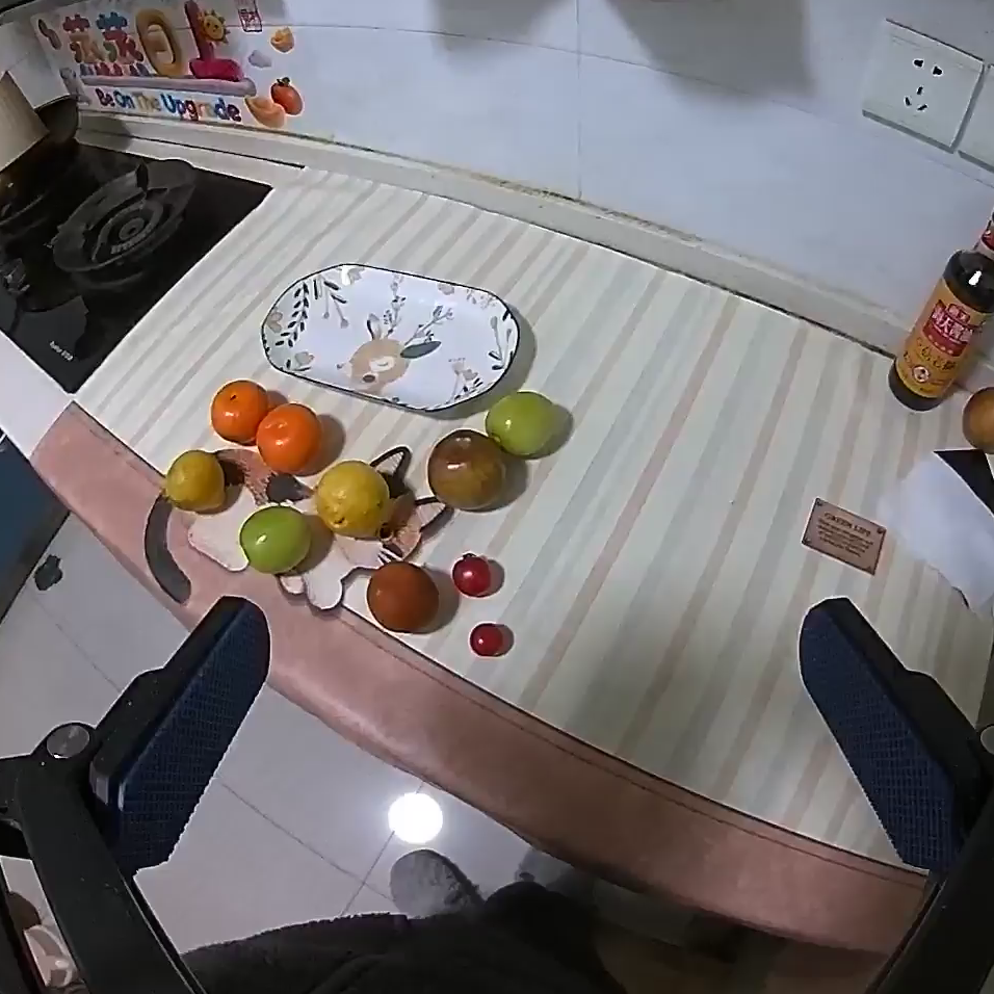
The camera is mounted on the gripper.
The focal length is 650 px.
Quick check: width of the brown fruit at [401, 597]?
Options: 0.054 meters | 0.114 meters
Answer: 0.054 meters
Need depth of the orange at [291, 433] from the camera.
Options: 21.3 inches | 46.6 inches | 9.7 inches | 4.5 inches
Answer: 21.3 inches
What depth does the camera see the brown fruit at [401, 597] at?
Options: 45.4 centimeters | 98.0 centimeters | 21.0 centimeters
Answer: 45.4 centimeters
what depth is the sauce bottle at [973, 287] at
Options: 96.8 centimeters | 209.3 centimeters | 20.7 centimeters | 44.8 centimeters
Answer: 44.8 centimeters
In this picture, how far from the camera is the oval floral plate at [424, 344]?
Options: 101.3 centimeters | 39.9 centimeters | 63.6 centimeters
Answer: 63.6 centimeters
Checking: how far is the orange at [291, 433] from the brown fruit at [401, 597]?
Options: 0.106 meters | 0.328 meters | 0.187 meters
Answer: 0.187 meters
